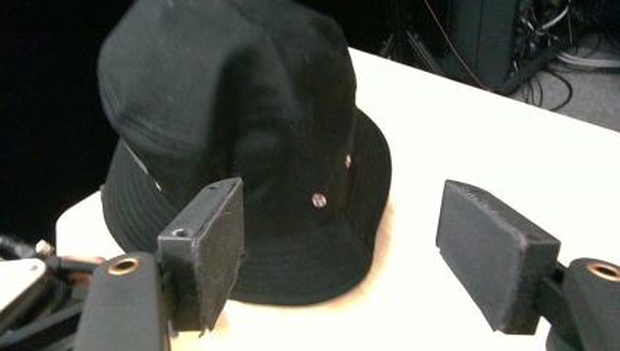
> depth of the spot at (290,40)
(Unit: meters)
0.171 metres.
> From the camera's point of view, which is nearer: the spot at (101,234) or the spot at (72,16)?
The spot at (101,234).
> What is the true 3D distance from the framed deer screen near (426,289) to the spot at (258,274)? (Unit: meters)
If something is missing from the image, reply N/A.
N/A
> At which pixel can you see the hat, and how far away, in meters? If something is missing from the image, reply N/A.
(242,125), 0.176 metres
